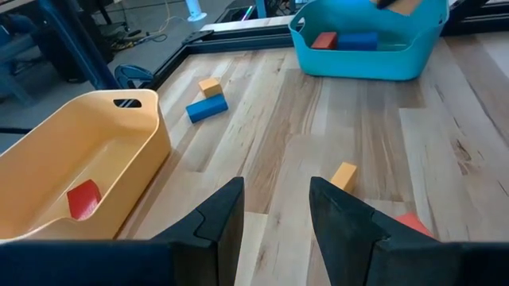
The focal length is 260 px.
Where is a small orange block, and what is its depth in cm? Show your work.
Position in the image: (211, 88)
Edge pixels: (200, 90), (219, 84)
Size in the image = sqrt((219 - 200)**2 + (90 - 84)**2) = 20 px
True size ~ 3.1 cm
Depth = focal length * true size / size in the image = 260 * 3.1 / 20 = 40.3 cm
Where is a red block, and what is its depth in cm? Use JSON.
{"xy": [83, 195], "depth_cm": 29.6}
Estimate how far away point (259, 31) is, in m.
0.569
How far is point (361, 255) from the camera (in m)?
0.066
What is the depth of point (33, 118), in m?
2.412
